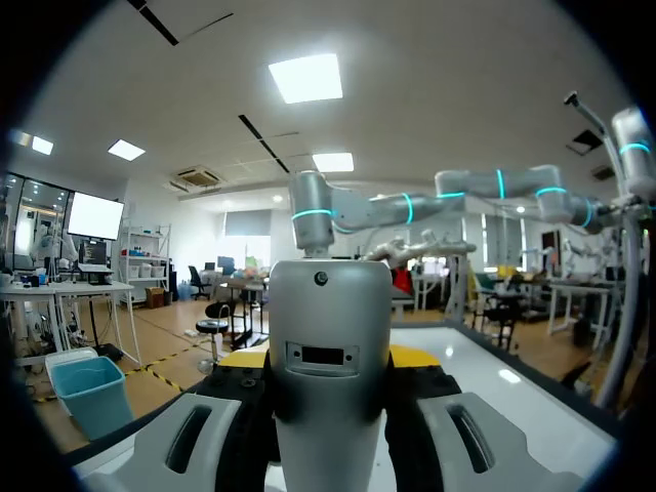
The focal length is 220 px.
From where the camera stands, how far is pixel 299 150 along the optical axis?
288.8 centimetres

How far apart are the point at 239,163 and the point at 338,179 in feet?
6.093

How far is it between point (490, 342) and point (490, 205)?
4.730 m

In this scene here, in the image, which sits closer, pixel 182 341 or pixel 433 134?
pixel 182 341

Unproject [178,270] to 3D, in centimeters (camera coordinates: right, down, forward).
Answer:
(-369.0, 38.6, 423.6)

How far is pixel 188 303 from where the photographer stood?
12.635 ft

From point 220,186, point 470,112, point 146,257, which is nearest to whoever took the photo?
point 470,112

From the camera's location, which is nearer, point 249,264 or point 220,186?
point 249,264

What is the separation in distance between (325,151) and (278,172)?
112.9 cm

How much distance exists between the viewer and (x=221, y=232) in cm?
529.9

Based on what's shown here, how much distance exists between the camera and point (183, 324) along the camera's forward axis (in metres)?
2.570

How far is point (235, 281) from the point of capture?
208.6 centimetres

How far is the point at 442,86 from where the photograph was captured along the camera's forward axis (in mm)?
1425

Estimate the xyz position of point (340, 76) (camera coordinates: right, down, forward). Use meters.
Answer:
(0.068, -1.619, 1.491)

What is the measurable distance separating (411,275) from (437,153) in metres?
2.324

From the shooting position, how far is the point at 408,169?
336.3 centimetres

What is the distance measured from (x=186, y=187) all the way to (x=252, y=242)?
2157 millimetres

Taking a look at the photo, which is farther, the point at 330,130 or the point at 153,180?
the point at 153,180

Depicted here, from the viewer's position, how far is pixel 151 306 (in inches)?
116.13

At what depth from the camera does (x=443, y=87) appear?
4.708ft

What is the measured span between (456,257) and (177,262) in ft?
17.926

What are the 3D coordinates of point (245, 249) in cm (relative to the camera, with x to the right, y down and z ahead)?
(-219.5, -10.8, 512.9)

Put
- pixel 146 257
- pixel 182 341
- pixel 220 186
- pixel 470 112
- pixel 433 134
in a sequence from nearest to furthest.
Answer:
pixel 470 112 → pixel 182 341 → pixel 433 134 → pixel 146 257 → pixel 220 186
